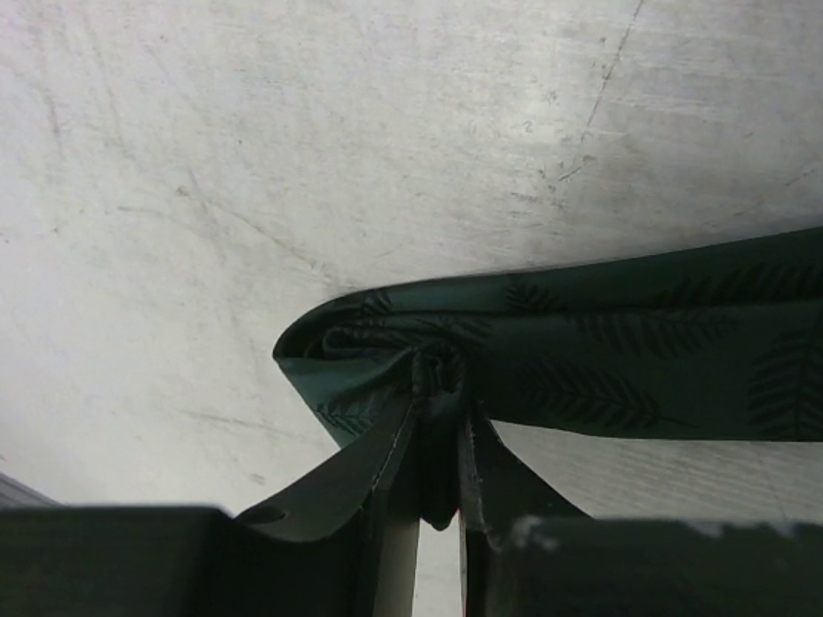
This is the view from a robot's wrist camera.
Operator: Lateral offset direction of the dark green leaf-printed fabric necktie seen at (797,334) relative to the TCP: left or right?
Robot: Right, I think.
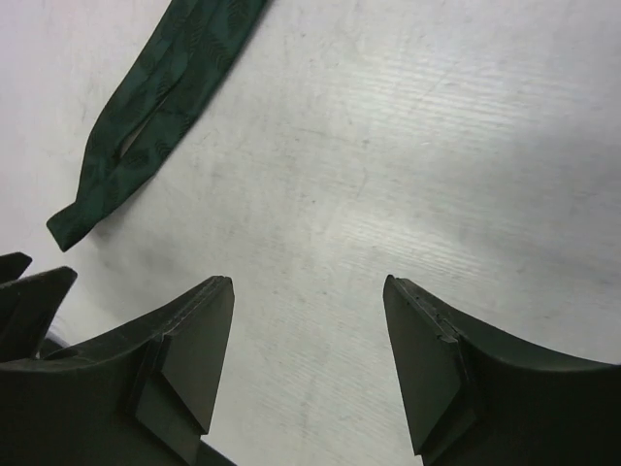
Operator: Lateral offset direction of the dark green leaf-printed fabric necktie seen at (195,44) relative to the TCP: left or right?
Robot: Left, I think.
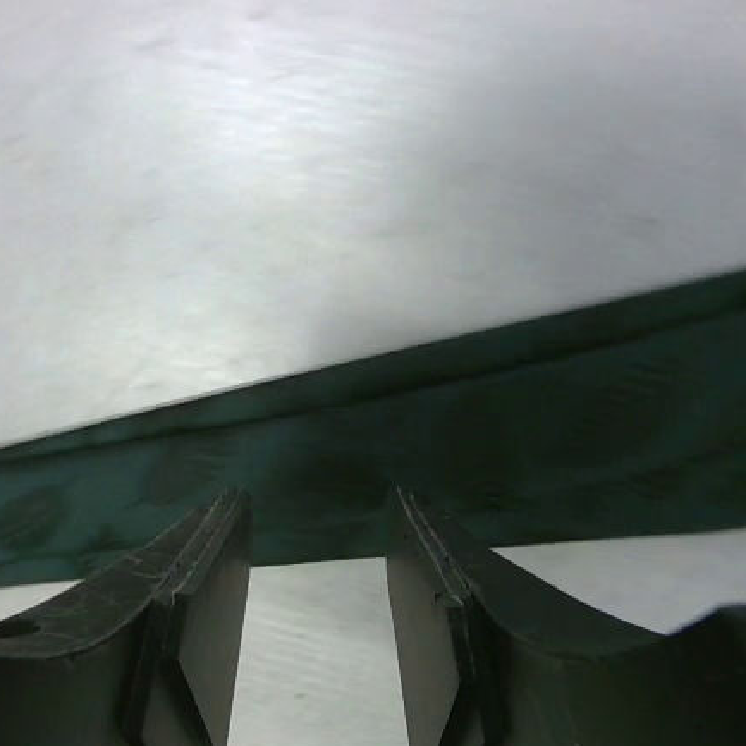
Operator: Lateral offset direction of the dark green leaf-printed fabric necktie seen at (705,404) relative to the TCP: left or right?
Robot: Right, I think.
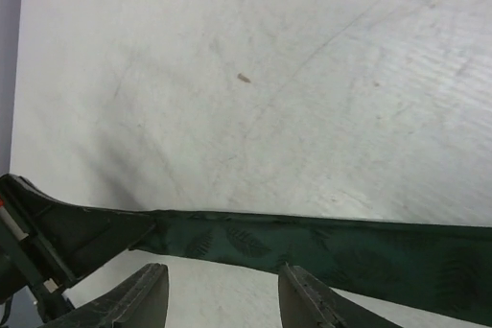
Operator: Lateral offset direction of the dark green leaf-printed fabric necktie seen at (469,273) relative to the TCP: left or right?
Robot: Right, I think.
